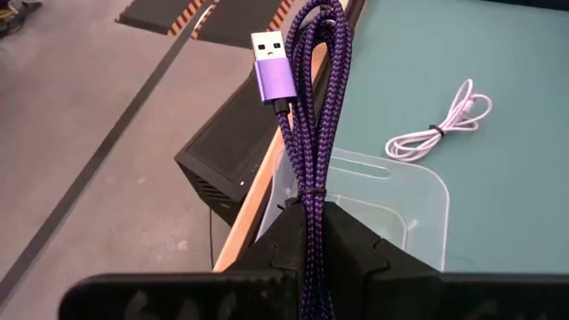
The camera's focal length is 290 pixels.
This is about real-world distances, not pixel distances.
**how far pixel (468, 194) from pixel (124, 140)
Answer in a sentence.**
Measured in 3D, the distance from pixel (468, 194) to pixel (124, 140) is 1505 mm.

**How far does pixel (124, 140) lie from the point of view of this shot? Answer in a sentence.**
Pixel (124, 140) lies at roughly 1415 mm from the camera.

**For pixel (145, 148) and pixel (440, 74), which is farther from the camera? Answer in a sentence.**
Checking pixel (145, 148) against pixel (440, 74), the farther from the camera turns out to be pixel (145, 148).

**what depth is pixel (377, 49) at
Answer in a sentence.**
Pixel (377, 49) appears at a camera distance of 391 mm.

**Pixel (436, 220): less than 470 mm from camera? Write 1 for yes and 0 for no.**
1

**Quick one: depth of pixel (108, 151)? Answer in a sentence.**
The distance from the camera to pixel (108, 151) comes out to 1395 mm.

**From the viewpoint of this shot, is pixel (468, 194) under 580 mm away? Write 1 for yes and 0 for no.**
1

